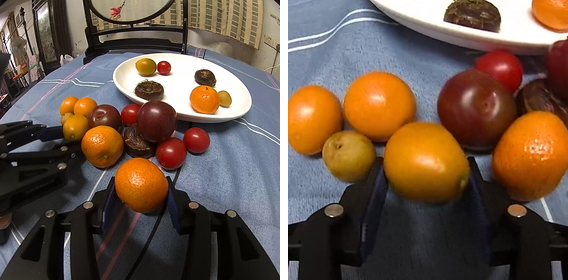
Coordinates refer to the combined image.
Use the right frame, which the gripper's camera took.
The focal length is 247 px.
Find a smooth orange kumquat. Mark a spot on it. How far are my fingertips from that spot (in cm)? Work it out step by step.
Where the fingertips would meet: pixel (423, 167), depth ≈ 13.1 cm
Smooth orange kumquat: pixel (424, 160), depth ≈ 9.3 cm
Ahead = object depth − fingertip depth = 9.3 − 13.1 = -3.8 cm
Right of the fingertips ≈ 0.1 cm
Down from the fingertips ≈ -1.3 cm
Distance = √(ahead² + right² + down²) = √((-3.8)² + 0.1² + (-1.3)²) = 4.0 cm
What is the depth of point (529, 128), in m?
0.098
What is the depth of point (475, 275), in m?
0.092
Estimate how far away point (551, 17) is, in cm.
17.5
